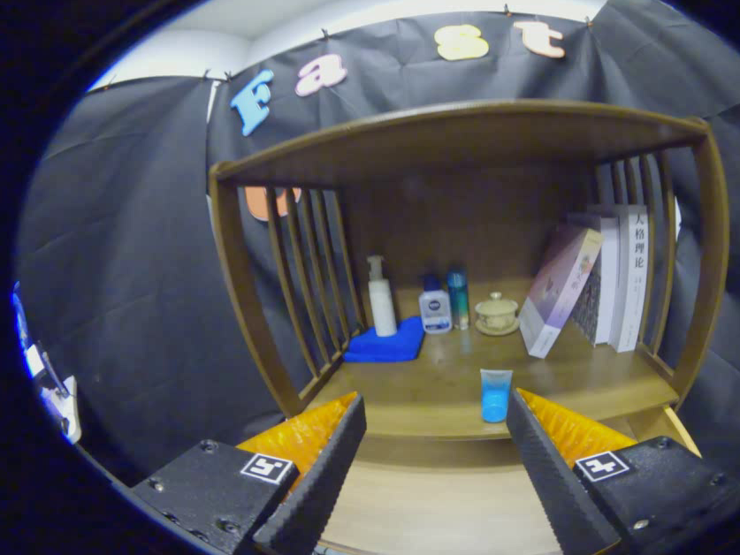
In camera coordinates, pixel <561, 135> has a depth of 224 millimeters.
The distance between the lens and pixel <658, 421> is 168 millimeters.
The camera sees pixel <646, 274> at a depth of 252 millimeters.
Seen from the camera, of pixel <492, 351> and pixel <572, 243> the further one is pixel <492, 351>.
